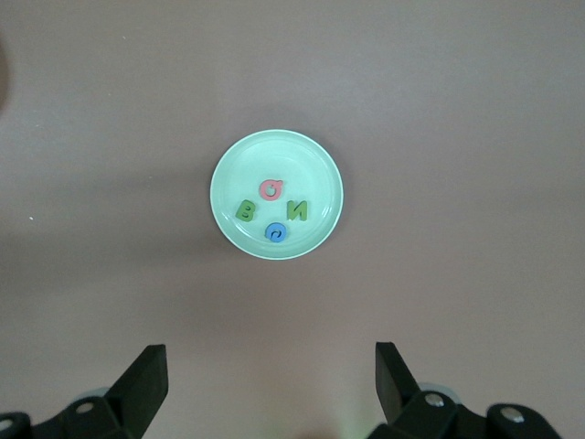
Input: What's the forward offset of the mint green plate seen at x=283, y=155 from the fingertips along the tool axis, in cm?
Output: 38.3
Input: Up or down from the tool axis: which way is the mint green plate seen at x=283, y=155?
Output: up
